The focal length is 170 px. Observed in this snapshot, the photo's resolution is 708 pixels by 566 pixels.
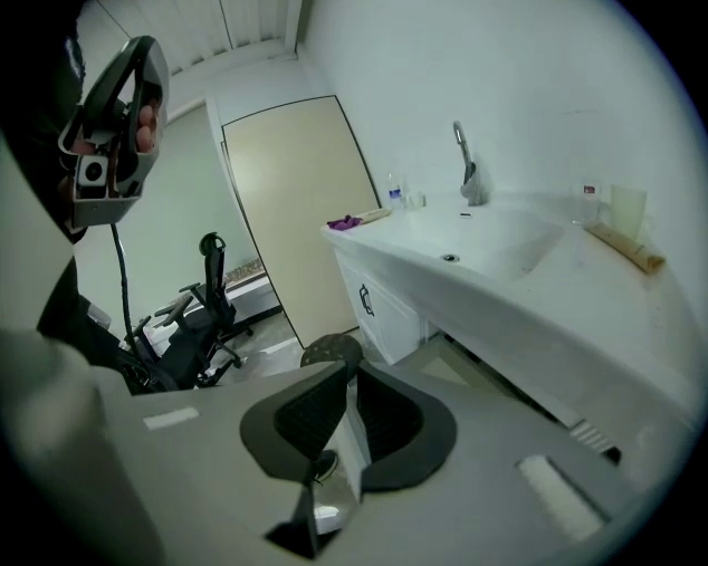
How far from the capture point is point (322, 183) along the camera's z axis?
1021 millimetres

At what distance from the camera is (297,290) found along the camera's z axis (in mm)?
1136

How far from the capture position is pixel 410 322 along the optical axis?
14.20 inches

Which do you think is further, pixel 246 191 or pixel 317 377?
pixel 246 191

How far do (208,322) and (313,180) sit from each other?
1350 mm

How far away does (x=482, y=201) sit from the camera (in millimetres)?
447

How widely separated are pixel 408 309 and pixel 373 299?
0.719 feet

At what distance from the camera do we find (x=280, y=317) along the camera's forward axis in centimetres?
175.3

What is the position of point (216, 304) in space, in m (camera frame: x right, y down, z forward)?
(-1.152, 0.182, 1.175)

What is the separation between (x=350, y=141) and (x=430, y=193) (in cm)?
77.9

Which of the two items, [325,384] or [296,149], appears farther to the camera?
[296,149]

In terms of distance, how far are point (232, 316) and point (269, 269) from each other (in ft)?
2.49

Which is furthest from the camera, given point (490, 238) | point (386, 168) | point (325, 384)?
point (386, 168)

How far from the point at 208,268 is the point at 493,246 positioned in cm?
161.0

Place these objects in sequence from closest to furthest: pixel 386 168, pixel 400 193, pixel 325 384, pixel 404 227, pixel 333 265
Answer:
pixel 325 384, pixel 404 227, pixel 400 193, pixel 386 168, pixel 333 265

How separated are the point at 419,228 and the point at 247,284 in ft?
6.48

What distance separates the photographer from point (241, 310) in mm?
1692

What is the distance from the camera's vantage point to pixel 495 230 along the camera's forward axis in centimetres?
37.8

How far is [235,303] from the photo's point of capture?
64.64 inches

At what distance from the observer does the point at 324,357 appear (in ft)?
2.70

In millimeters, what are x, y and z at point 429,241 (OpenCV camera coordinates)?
(284, -155, 596)

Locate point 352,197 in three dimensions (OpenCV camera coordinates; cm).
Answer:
(-1.1, -59.4, 108.9)
